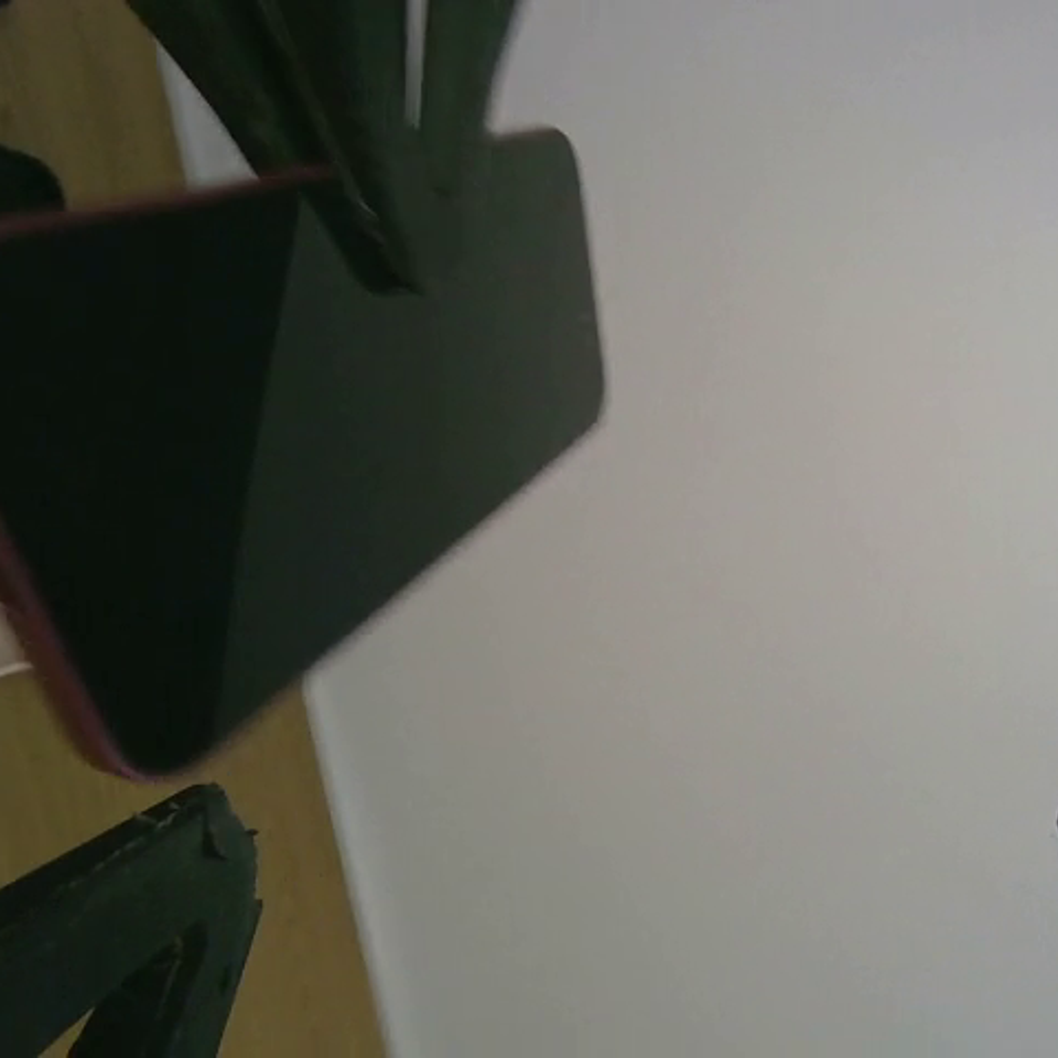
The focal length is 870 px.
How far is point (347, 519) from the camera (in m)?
0.136
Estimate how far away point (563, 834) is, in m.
0.555
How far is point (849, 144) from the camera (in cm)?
48.6
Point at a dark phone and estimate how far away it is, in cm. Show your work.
Location: (217, 446)
Opposite edges: (236, 191), (318, 658)
Apparent span = √((318 - 236)² + (658 - 191)²) = 474 px
Physical span ≈ 6.8 cm
Depth = focal length · physical span / apparent span = 870 · 6.8 / 474 = 12.5 cm
